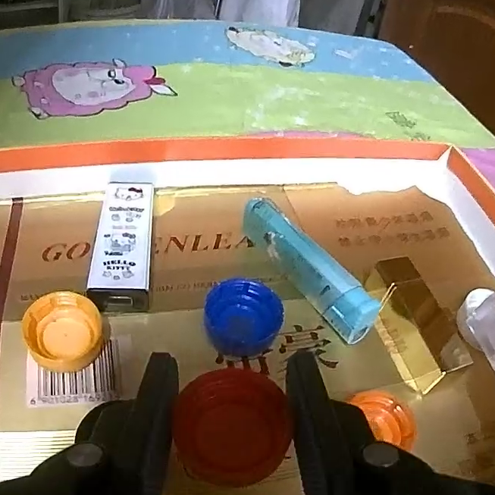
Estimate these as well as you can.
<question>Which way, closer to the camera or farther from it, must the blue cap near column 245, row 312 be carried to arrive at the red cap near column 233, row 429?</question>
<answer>closer</answer>
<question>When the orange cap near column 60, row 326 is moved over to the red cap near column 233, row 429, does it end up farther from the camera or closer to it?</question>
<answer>closer</answer>
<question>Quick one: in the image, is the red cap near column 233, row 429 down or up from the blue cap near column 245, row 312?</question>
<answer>down</answer>
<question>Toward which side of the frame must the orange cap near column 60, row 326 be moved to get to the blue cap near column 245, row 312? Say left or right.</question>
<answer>right</answer>
